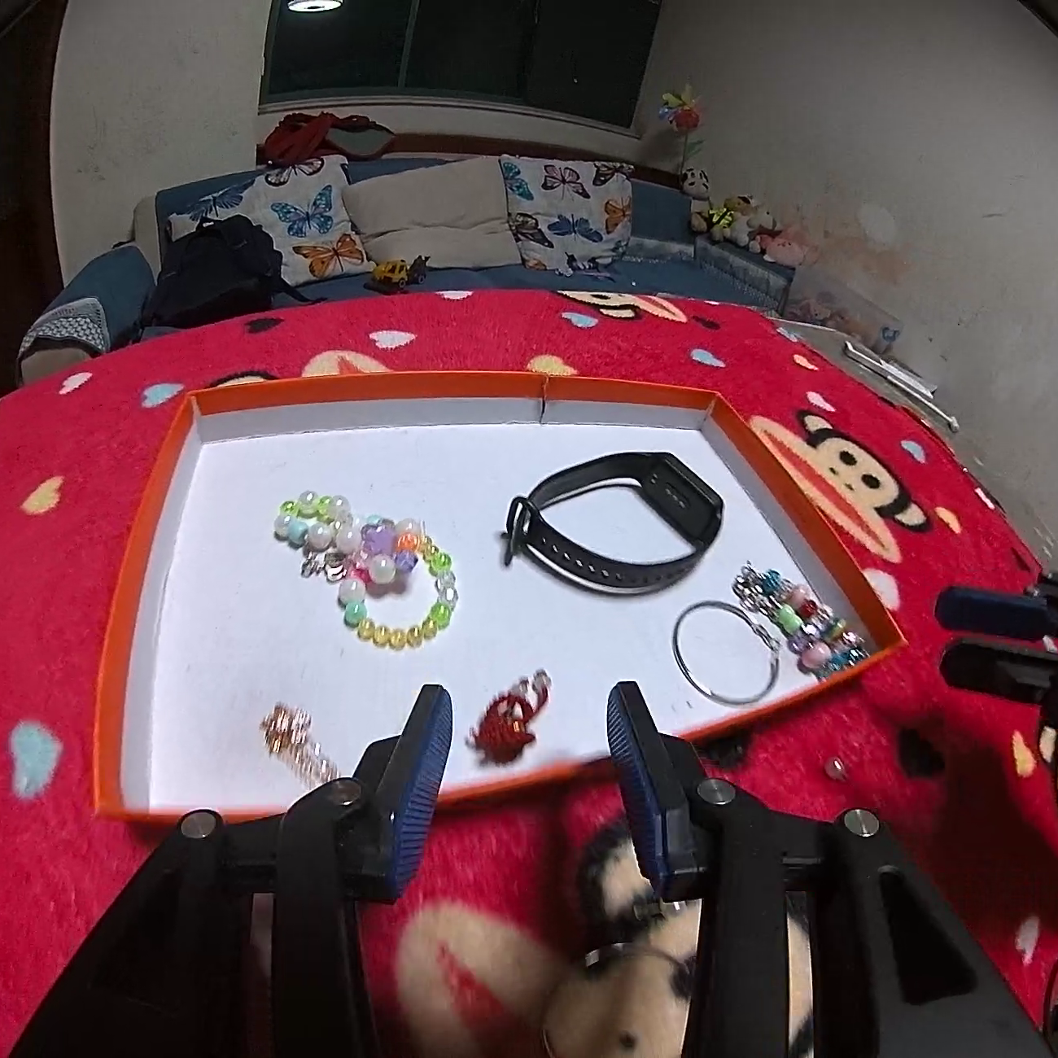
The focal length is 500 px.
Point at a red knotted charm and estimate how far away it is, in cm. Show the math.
Position in the image: (503, 736)
Edges: (494, 698), (535, 737)
Size in pixels = √((535 - 494)² + (737 - 698)²) = 57 px
Physical size ≈ 1.7 cm
Distance = focal length × physical size / size in pixels = 500 × 1.7 / 57 = 14.9 cm
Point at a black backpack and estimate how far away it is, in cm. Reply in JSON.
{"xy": [223, 269], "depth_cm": 92.4}
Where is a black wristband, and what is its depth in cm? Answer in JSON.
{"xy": [675, 494], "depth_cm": 22.7}
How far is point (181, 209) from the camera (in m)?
0.948
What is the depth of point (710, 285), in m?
1.757
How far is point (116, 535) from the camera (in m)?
0.171
